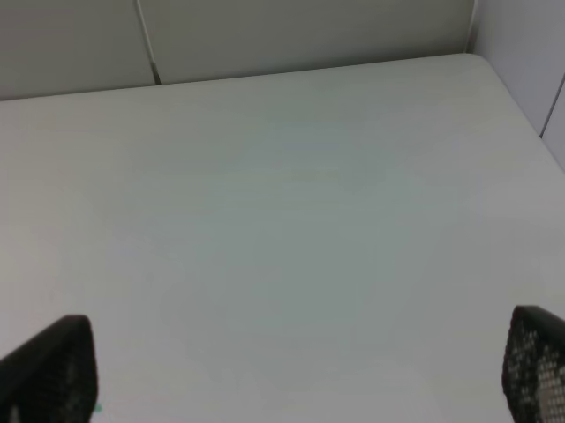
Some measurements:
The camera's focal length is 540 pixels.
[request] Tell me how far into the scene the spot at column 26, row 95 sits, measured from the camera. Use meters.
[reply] 0.685 metres
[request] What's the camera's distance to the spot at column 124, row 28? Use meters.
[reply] 0.637 metres
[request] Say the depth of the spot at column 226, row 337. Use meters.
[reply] 0.420 metres
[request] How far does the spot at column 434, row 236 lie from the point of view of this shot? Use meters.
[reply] 0.482 metres
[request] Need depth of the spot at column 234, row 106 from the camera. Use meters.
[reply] 0.633 metres
